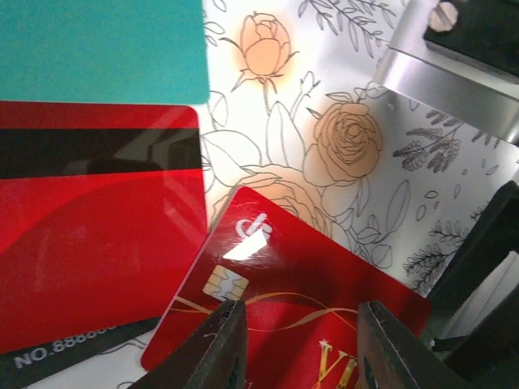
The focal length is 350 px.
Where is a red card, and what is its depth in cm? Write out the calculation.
Position in the image: (79, 216)
Endpoints: (79, 104), (79, 333)
Size in pixels = 333 - 104 = 229 px
True size ~ 5.4 cm
Distance = focal length * true size / size in pixels = 350 * 5.4 / 229 = 8.3 cm
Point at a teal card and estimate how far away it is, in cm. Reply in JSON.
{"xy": [43, 50], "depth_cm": 7.9}
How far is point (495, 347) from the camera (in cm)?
7.3
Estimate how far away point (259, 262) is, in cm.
10.2
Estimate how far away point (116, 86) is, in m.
0.09
